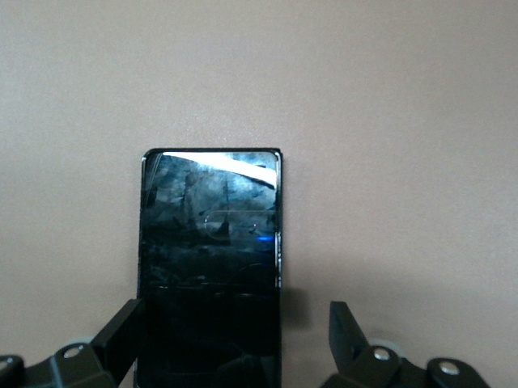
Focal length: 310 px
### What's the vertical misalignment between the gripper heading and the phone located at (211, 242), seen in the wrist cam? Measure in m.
up 0.036 m

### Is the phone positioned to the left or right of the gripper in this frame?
left

